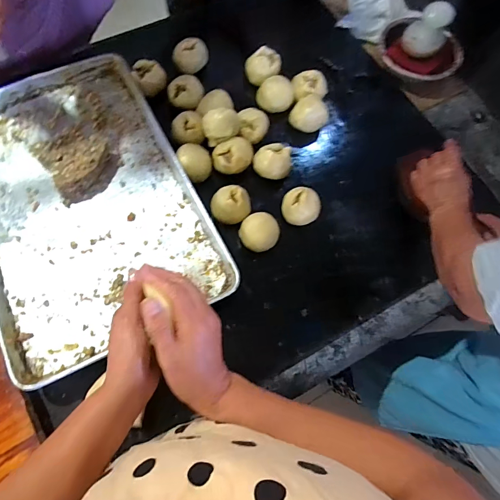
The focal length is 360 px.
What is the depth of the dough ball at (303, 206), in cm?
70.2
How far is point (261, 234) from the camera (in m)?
0.661
